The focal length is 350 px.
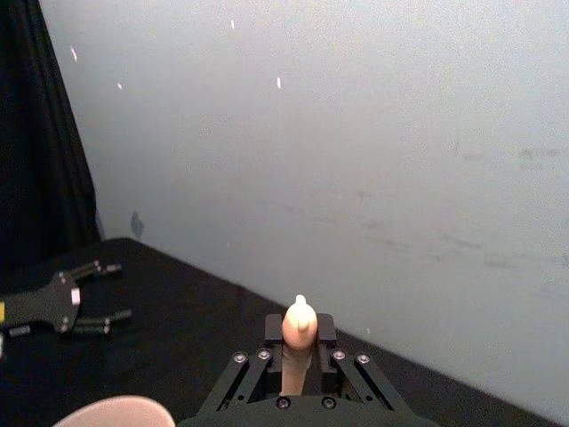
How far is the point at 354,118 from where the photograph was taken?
0.425 metres

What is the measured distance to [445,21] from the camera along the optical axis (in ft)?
1.099

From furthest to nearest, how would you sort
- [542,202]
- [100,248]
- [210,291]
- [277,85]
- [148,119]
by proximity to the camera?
[100,248]
[148,119]
[210,291]
[277,85]
[542,202]

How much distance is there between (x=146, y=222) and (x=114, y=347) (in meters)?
0.371

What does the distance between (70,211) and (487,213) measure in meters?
0.976

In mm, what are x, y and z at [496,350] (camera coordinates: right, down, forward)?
(246, 158, 398)

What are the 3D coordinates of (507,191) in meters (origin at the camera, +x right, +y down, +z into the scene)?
(0.223, -0.022, 0.345)

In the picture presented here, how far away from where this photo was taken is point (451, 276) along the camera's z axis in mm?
407

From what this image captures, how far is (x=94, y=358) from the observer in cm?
49.7

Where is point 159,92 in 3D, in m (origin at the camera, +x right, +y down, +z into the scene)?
(-0.230, -0.229, 0.654)

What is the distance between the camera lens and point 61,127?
897 millimetres

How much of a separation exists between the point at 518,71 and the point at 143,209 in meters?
0.754

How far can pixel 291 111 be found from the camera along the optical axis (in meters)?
0.480

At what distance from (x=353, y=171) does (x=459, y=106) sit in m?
0.142

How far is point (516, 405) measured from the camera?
0.399m

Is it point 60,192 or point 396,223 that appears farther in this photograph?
point 60,192

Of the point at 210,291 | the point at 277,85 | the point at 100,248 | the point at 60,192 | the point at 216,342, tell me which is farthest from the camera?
the point at 60,192

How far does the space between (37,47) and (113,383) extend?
0.834m

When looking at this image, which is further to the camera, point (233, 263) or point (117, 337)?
point (233, 263)

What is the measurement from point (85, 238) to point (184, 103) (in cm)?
59.6

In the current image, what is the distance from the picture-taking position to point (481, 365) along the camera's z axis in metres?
0.414

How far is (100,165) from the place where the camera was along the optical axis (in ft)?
2.957

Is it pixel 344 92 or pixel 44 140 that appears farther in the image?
pixel 44 140
